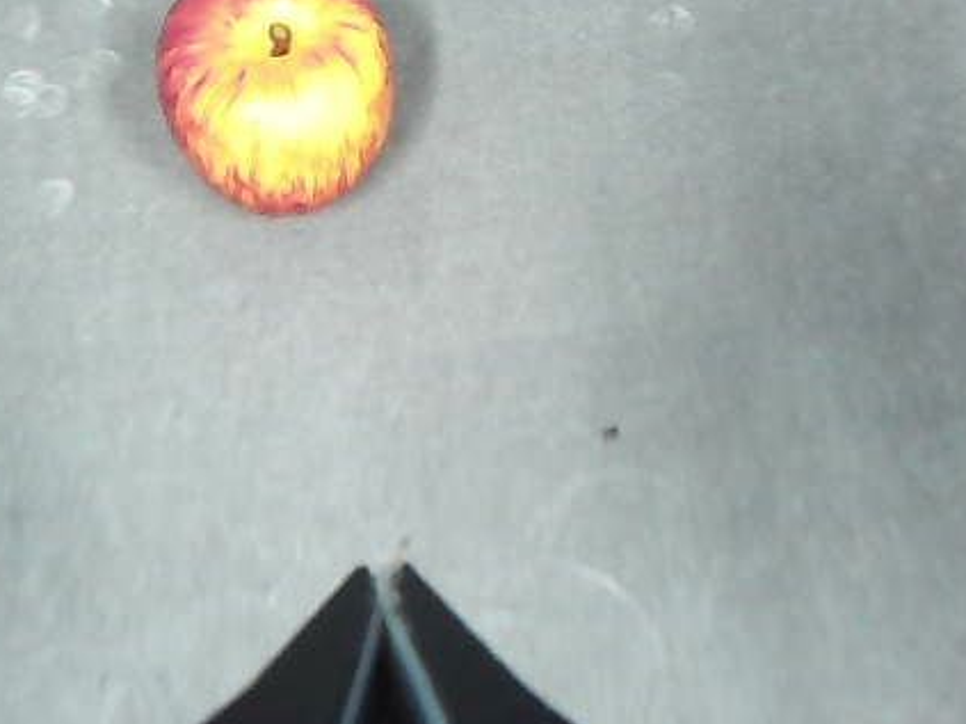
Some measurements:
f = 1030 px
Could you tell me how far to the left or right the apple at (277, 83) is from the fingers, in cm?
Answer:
The lateral offset of the apple at (277, 83) from the gripper fingertips is 3.3 cm to the left.
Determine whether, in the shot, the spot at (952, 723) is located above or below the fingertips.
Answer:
The spot at (952, 723) appears below the fingertips in the shot.
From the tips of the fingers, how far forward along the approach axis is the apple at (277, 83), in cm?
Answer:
The apple at (277, 83) lies ahead of the gripper tips, along the gripper axis, by 20.5 cm.
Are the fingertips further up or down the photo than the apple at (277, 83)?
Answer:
In the photo, the fingertips appear further down.
